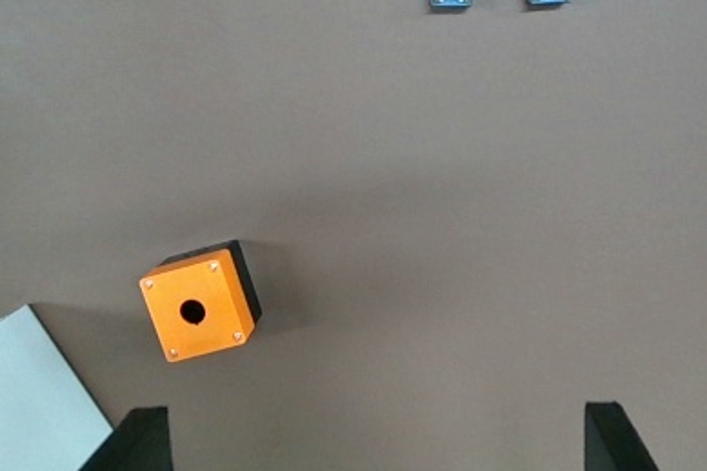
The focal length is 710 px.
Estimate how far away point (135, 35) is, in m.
0.614
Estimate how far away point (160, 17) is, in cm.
61.1
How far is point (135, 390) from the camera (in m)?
0.669
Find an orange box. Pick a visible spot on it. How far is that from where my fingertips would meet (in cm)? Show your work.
Where the fingertips would meet: at (377, 417), depth ~ 16.4 cm
Orange box: at (199, 293), depth ~ 58.8 cm
Ahead = object depth - fingertip depth = 58.8 - 16.4 = 42.4 cm
Right of the fingertips ~ -17.8 cm
Down from the fingertips ~ 5.1 cm
Total distance = sqrt(ahead**2 + right**2 + down**2) = sqrt(42.4**2 + (-17.8)**2 + 5.1**2) = 46.3 cm
